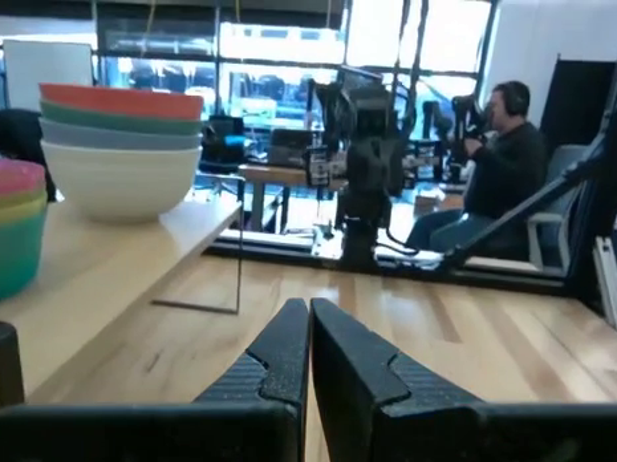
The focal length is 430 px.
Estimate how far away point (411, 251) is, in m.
0.812
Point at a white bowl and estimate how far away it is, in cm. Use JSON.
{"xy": [121, 191], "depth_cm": 40.6}
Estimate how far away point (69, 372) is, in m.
0.189
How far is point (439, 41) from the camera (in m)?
3.649
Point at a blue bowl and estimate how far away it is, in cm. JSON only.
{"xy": [68, 134], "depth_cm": 38.6}
